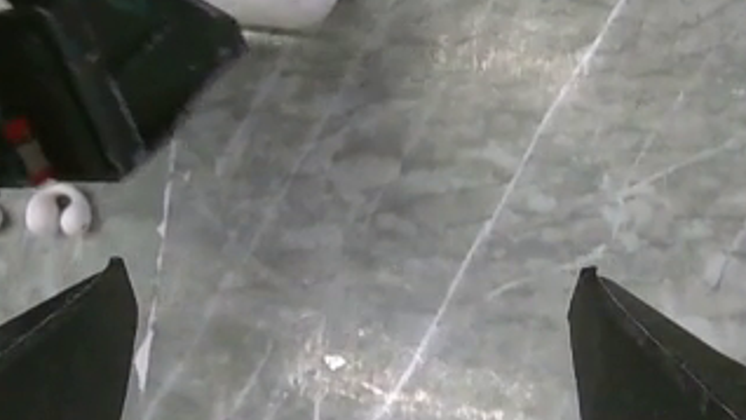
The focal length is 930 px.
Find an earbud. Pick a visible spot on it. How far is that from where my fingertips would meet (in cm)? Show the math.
Where the fingertips would meet: at (347, 295), depth ~ 14.9 cm
Earbud: at (59, 207), depth ~ 39.5 cm
Forward = object depth - fingertip depth = 39.5 - 14.9 = 24.6 cm
Right of the fingertips ~ -13.2 cm
Down from the fingertips ~ -0.7 cm
Straight-line distance = sqrt(forward**2 + right**2 + down**2) = sqrt(24.6**2 + (-13.2)**2 + (-0.7)**2) = 27.9 cm
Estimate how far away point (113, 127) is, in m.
0.242
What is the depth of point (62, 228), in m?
0.387
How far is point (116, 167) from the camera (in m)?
0.244
